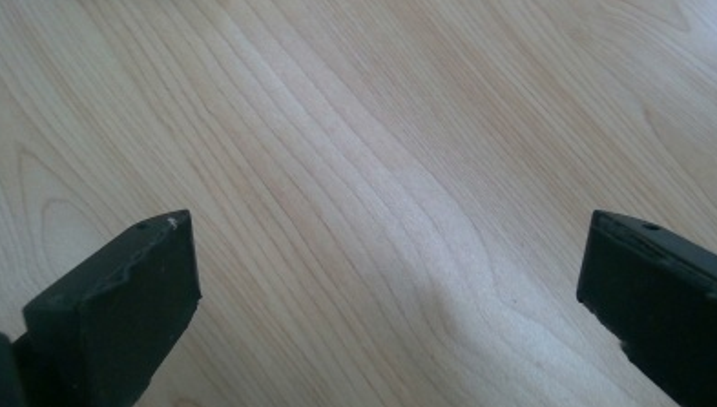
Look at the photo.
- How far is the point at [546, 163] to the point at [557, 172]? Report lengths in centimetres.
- 0.6 cm
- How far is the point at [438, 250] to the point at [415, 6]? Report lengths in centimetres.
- 12.1 cm
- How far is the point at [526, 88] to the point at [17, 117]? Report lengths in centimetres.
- 23.2 cm
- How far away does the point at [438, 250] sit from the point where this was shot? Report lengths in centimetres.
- 16.3 cm
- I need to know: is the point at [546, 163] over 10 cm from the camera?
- yes
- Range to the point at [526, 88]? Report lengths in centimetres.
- 18.4 cm
